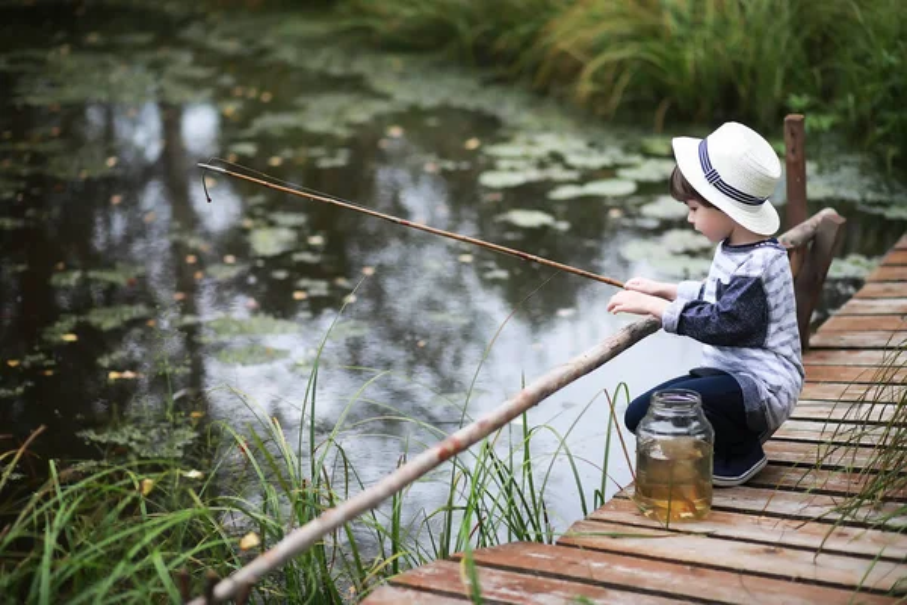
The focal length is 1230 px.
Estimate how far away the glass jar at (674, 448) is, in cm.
302.1
